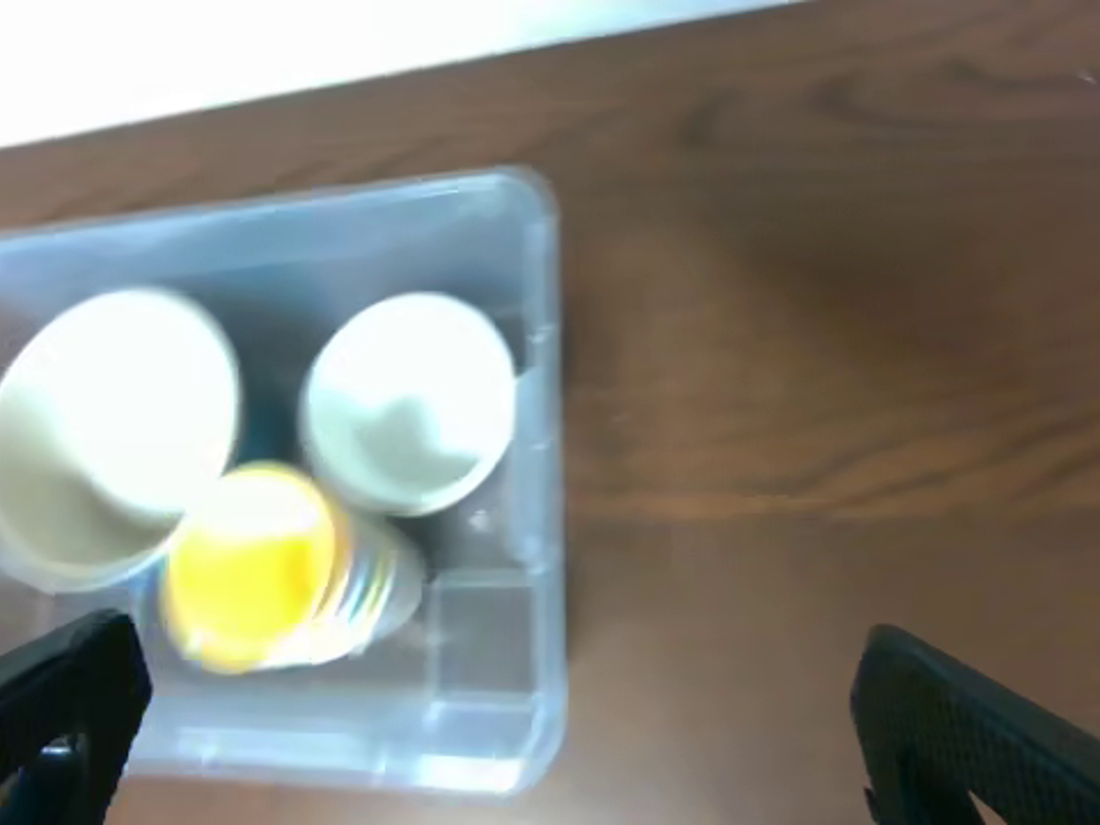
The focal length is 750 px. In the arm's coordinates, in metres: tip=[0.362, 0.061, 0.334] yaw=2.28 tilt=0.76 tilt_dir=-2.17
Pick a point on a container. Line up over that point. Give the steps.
Container: pixel (436, 711)
Where the gripper would land: (637, 648)
Error right in the picture ≈ -0.116 m
Error up in the picture ≈ -0.036 m
Picture right, in the arm's axes = (cos(yaw), sin(yaw)) = (cos(2.28), sin(2.28)) = (-0.651, 0.759)
Picture up, in the arm's axes = (-sin(yaw), cos(yaw)) = (-0.759, -0.651)
Move = error right × picture right + error up × picture up = -0.116 × (-0.651, 0.759) + (-0.036) × (-0.759, -0.651) = (0.103, -0.065) m
Goal = tip + move = (0.362, 0.061) + (0.103, -0.065) = (0.465, -0.004) m
Length of the move = √(0.103² + (-0.065)²) = 0.122 m
Lined up already (within 0.02 m)? 0.122 ≥ 0.02, so no
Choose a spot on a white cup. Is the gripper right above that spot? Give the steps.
White cup: pixel (406, 415)
Where the gripper would land: (637, 648)
Error right in the picture ≈ -0.130 m
Error up in the picture ≈ 0.134 m
Picture right, in the arm's axes = (cos(yaw), sin(yaw)) = (cos(2.28), sin(2.28)) = (-0.651, 0.759)
Picture up, in the arm's axes = (-sin(yaw), cos(yaw)) = (-0.759, -0.651)
Move = error right × picture right + error up × picture up = -0.130 × (-0.651, 0.759) + 0.134 × (-0.759, -0.651) = (-0.017, -0.186) m
Goal = tip + move = (0.362, 0.061) + (-0.017, -0.186) = (0.345, -0.125) m
Length of the move = √((-0.017)² + (-0.186)²) = 0.187 m
Lined up (within 0.02 m)? 0.187 ≥ 0.02, so no
